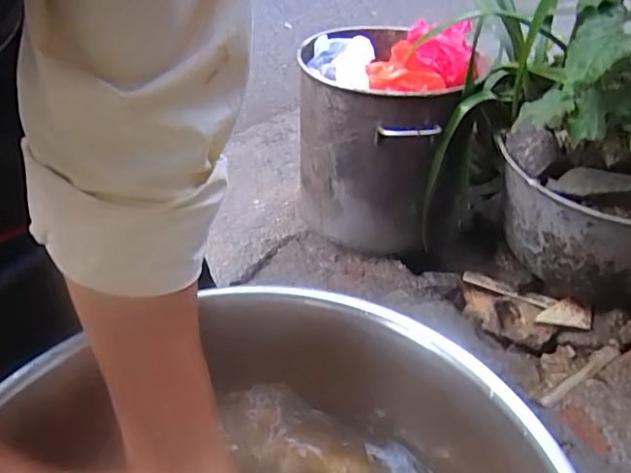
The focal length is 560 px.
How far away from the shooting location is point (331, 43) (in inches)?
43.69

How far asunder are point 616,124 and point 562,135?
74 millimetres

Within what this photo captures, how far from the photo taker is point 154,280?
32.5 cm

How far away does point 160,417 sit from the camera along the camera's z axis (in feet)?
1.124

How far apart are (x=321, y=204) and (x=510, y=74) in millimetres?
410

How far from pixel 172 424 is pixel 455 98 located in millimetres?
733

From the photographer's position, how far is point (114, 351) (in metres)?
0.341

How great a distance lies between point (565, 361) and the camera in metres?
0.923

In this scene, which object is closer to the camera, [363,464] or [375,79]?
[363,464]

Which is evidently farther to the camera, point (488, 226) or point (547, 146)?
point (488, 226)

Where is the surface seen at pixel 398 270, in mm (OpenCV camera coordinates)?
(162, 67, 1084)

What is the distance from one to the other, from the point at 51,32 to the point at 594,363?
0.867 m

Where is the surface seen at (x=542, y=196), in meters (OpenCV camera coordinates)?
(0.367, -0.065, 0.902)

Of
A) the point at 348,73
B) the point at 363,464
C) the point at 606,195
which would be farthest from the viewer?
the point at 348,73

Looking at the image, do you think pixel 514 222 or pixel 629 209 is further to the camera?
pixel 514 222

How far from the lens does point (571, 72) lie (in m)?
0.690

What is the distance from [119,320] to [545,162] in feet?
2.344

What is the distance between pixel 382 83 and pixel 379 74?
0.062 ft

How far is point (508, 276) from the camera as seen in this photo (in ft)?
3.578

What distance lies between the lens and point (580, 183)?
814mm

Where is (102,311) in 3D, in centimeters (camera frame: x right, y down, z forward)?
(-13.0, 4.6, 33.9)

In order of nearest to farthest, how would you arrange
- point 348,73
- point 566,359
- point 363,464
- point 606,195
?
point 363,464
point 606,195
point 566,359
point 348,73

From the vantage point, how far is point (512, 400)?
1.083ft
